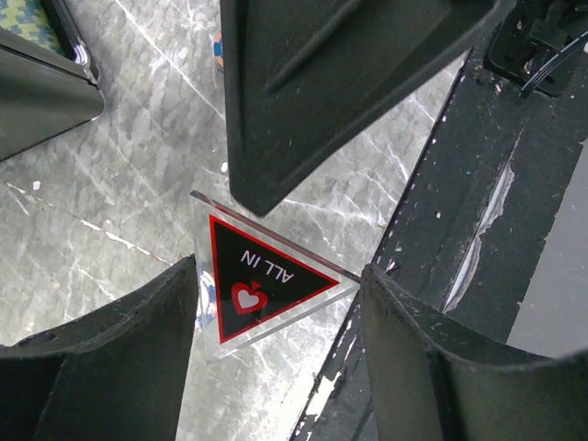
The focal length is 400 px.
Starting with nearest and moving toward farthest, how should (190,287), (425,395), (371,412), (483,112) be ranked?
(425,395) < (190,287) < (371,412) < (483,112)

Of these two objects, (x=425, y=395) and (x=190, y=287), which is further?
(x=190, y=287)

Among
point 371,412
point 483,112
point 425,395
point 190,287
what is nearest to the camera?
point 425,395

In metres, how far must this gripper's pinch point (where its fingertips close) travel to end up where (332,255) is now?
0.16

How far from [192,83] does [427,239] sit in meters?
0.22

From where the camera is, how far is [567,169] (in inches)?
12.39

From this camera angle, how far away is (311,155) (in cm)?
10.6

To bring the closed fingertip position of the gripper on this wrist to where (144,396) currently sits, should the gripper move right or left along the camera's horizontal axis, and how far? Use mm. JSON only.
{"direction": "left", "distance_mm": 31}

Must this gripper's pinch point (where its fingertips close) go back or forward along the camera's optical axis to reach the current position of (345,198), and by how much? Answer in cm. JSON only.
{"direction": "forward", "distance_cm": 16.1}

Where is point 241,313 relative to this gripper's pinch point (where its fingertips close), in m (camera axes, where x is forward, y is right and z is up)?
(0.007, -0.016, -0.018)

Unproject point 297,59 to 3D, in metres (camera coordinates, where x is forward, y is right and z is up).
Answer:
(0.095, 0.001, 0.038)

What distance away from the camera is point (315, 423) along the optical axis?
0.954 feet

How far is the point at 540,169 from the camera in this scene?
1.029 ft

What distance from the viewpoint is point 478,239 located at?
30.6 cm

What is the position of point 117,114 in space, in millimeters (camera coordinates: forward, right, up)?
(309, -138, 83)

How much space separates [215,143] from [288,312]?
19.2cm

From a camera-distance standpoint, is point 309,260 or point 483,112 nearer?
point 309,260

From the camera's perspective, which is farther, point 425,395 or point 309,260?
point 309,260

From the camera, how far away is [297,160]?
10.7cm

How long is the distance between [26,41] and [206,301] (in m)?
0.14

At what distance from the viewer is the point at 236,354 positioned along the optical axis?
11.59 inches

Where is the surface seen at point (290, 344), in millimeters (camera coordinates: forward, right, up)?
(297, -2, -93)

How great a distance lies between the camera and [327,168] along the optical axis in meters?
0.31

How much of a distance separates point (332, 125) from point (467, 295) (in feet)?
0.81

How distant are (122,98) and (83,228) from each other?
105 millimetres

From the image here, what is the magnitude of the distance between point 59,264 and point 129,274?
0.05m

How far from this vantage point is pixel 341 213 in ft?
1.01
